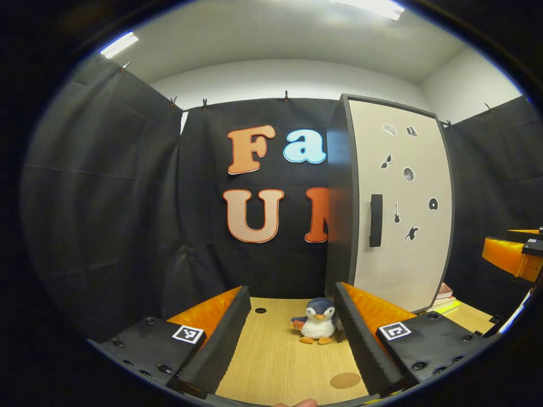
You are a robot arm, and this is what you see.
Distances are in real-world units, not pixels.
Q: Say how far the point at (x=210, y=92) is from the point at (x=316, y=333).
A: 1745 millimetres
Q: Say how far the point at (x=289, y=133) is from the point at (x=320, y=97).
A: 427 millimetres
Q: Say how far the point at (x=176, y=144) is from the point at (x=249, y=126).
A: 482 millimetres
